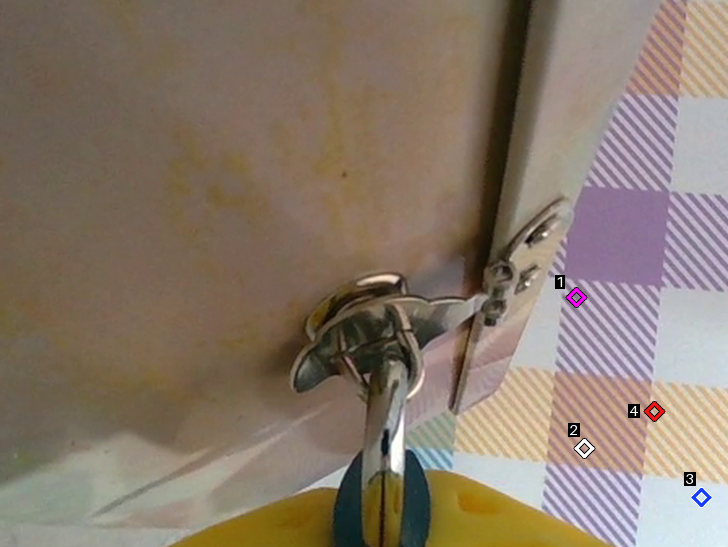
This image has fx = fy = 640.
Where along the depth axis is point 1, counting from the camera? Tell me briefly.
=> It's roughly 59.7 cm from the lens.
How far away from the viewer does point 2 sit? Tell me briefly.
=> Point 2 sits about 59.6 cm away.
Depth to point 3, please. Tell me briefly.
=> It's about 58.0 cm away.
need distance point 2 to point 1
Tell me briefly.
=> roughly 14.2 cm
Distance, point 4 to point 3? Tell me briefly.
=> roughly 8.9 cm
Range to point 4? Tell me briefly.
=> Somewhere near 58.6 cm.
